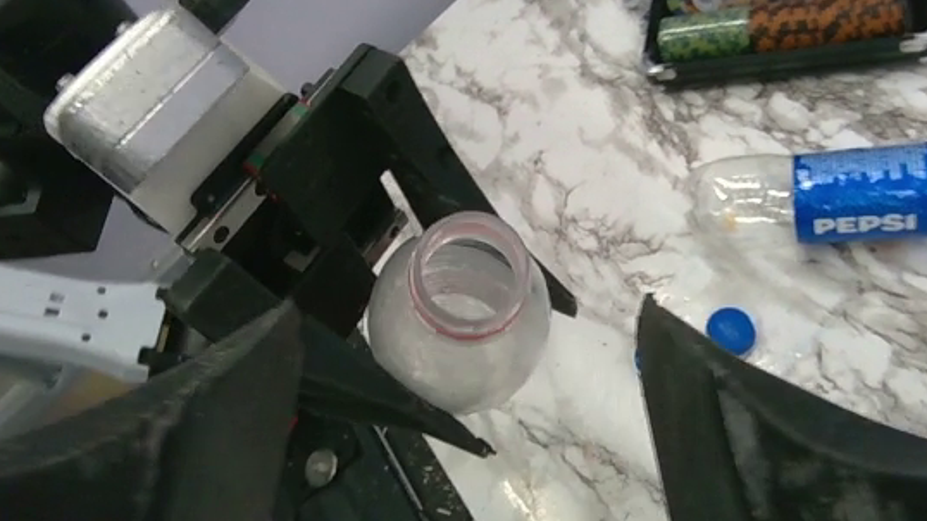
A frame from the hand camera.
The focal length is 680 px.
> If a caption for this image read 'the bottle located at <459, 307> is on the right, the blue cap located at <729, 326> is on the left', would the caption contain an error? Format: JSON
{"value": "yes"}
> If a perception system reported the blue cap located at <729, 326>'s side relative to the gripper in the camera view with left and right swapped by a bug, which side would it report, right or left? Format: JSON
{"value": "left"}
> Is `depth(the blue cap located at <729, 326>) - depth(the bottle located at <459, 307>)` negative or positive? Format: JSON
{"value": "positive"}
